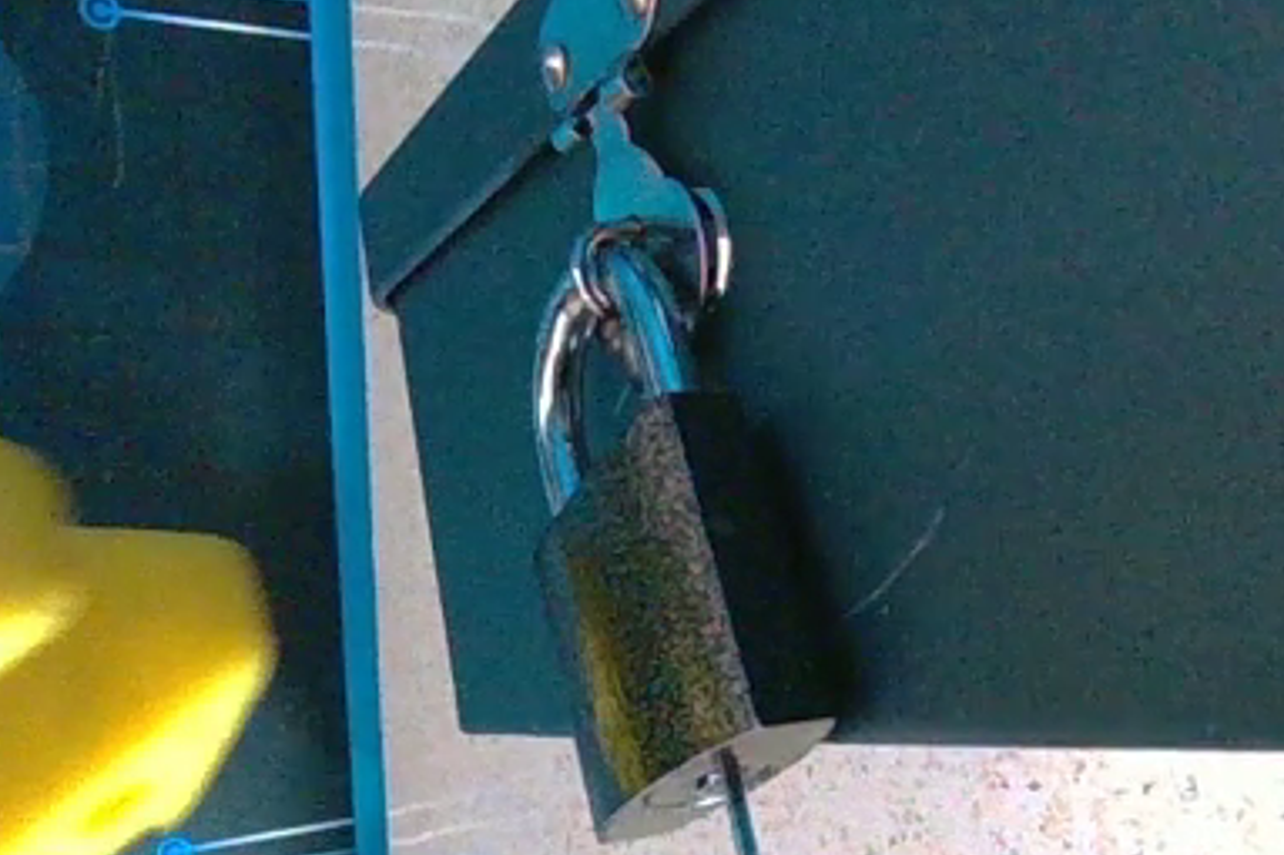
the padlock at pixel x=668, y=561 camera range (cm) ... 10.7
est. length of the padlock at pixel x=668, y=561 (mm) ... 51
